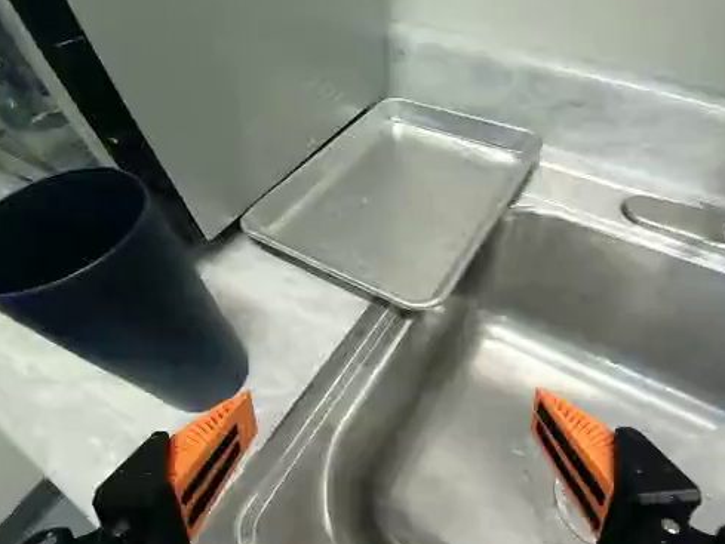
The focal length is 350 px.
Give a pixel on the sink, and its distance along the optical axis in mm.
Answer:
(414, 518), 390 mm

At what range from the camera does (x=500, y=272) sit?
47.2cm

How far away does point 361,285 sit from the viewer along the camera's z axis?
12.88 inches

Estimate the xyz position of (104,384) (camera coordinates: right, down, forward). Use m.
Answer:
(-0.222, 0.099, 0.311)

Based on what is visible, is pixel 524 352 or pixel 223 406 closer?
pixel 223 406

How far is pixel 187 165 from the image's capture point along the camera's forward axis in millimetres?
323

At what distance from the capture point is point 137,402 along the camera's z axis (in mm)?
298

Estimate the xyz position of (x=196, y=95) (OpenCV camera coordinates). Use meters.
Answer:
(-0.130, -0.137, 0.311)

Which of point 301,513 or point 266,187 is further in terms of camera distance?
point 266,187

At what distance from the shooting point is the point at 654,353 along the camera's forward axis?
42.2 cm

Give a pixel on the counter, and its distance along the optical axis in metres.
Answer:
(275, 306), 0.349 metres

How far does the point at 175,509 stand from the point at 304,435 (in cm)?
16.3

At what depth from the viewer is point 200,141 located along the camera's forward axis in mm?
328

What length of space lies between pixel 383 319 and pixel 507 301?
0.858ft

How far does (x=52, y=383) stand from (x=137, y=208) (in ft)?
0.722

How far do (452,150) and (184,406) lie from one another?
44.2 cm

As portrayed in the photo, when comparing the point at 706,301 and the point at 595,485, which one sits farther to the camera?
the point at 706,301

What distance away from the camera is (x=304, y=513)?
23.2 cm

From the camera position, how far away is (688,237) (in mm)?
361
